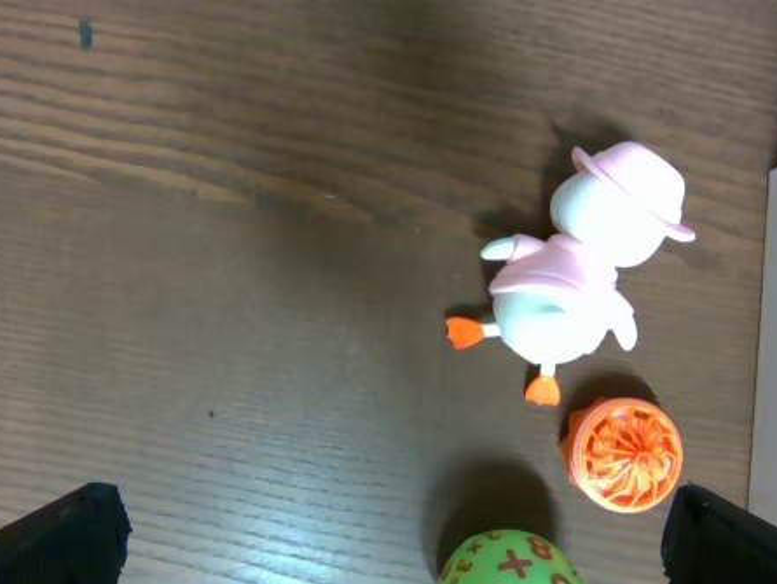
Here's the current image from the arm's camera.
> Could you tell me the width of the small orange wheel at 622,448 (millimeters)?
About 53 millimeters
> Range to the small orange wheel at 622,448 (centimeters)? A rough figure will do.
About 26 centimeters
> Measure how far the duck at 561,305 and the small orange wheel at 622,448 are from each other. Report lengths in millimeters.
About 77 millimeters
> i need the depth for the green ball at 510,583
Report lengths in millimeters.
About 220 millimeters
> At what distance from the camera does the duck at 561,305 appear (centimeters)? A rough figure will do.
About 23 centimeters
